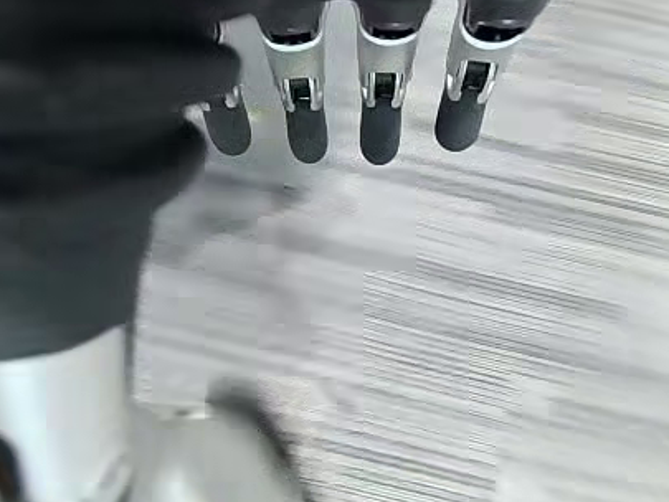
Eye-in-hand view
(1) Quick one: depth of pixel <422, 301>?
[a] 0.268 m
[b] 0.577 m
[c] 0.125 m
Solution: [b]
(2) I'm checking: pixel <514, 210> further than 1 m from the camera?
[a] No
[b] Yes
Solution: [a]
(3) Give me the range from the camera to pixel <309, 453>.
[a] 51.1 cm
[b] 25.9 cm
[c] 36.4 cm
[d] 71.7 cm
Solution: [a]
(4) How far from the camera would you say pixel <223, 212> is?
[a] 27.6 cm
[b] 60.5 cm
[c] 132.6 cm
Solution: [b]
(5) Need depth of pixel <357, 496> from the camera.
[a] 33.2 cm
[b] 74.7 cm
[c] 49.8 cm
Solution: [c]
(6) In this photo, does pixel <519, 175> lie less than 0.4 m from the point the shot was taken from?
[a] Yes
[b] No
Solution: [b]
